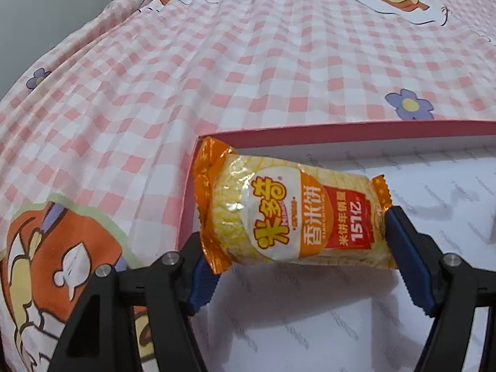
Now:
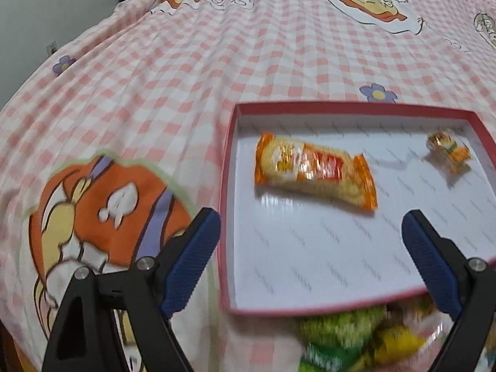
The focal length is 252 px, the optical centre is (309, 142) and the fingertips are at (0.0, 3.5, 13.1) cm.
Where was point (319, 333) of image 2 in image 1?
out of view
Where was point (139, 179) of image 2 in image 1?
[92, 238]
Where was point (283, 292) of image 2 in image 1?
out of view
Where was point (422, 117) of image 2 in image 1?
[468, 136]
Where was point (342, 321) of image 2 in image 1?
out of view
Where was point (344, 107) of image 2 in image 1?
[365, 131]
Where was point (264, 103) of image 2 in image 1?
[248, 131]
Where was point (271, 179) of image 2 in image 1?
[245, 262]
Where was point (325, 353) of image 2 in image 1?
out of view
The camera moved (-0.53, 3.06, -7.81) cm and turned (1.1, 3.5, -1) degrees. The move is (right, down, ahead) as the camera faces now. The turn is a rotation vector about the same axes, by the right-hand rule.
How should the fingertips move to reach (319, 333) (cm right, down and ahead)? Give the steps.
Same point in image 1: out of view, so can't triangulate
Estimated depth ≈ 12.2 cm
Right of the camera ≈ 0.6 cm
Down from the camera ≈ 11.7 cm
From the fingertips = (right, down, depth) - fingertips = (0.6, 11.7, 12.2) - (0.0, 3.5, 13.1) = (0.6, 8.2, -0.9) cm
Would closing now pinch that exact spot? no
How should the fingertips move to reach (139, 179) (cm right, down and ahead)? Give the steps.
Same point in image 1: (92, 238)
Lens distortion: too large to triangulate
Estimated depth ≈ 17.8 cm
Right of the camera ≈ -14.5 cm
Down from the camera ≈ 3.2 cm
From the fingertips = (right, down, depth) - fingertips = (-14.5, 3.2, 17.8) - (0.0, 3.5, 13.1) = (-14.5, -0.3, 4.7) cm
Would closing now pinch that exact spot? no
